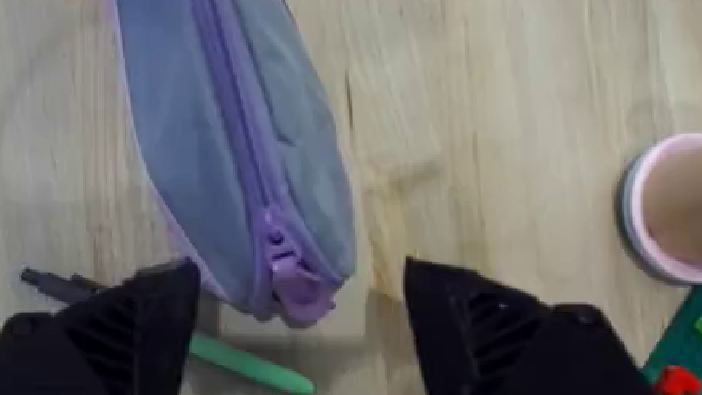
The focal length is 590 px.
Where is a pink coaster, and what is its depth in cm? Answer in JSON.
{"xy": [701, 272], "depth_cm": 30.2}
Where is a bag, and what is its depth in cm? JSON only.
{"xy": [235, 133], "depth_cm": 20.1}
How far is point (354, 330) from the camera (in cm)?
29.4
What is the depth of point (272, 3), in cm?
23.2
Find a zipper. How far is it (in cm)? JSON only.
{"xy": [296, 277], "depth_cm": 20.6}
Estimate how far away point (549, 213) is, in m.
0.313
